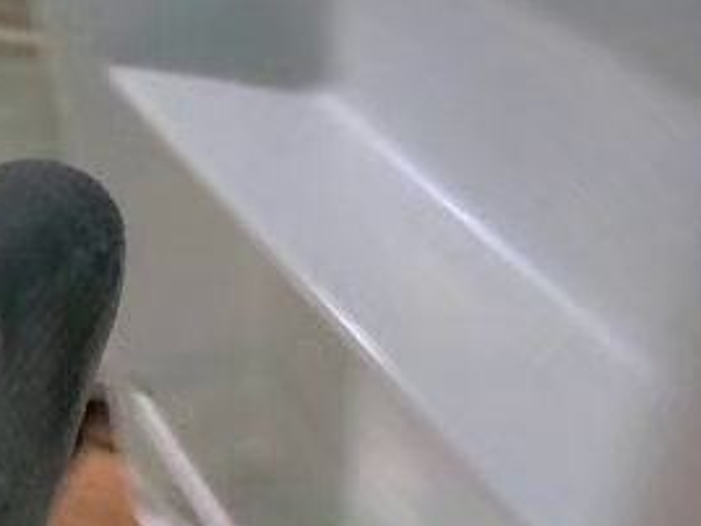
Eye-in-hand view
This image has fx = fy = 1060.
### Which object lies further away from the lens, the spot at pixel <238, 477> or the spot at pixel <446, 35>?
the spot at pixel <238, 477>

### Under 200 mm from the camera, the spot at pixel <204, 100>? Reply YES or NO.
NO

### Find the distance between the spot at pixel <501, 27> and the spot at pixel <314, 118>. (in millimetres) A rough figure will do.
114 mm

